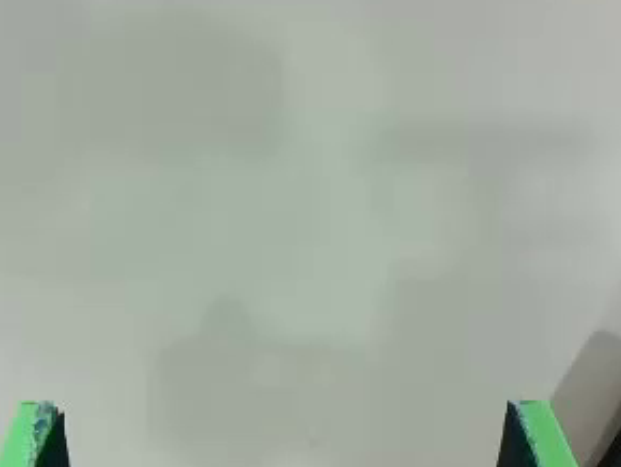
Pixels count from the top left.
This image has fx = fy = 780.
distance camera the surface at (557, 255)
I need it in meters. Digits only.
0.285
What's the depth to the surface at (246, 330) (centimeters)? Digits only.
25.7
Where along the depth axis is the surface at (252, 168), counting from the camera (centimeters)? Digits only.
26.2
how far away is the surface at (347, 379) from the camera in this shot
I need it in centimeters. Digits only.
26.3
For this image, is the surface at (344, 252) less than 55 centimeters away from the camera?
yes
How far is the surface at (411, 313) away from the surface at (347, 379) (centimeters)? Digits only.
3.3
